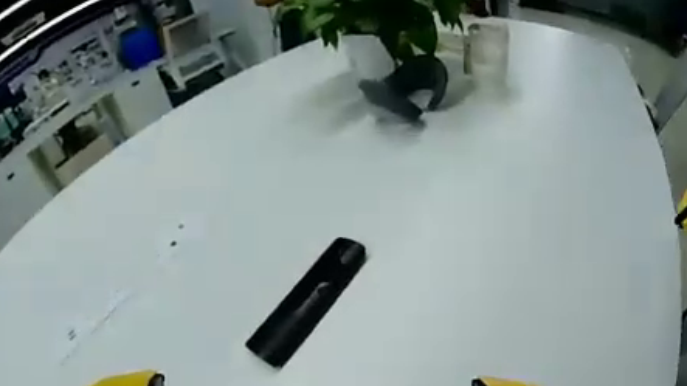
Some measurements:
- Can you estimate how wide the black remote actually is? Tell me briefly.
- About 1.5in, judging by the image.
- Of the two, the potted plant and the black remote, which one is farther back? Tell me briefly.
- The potted plant is deeper.
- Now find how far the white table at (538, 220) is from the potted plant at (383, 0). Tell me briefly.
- About 16.5in, straight-line.
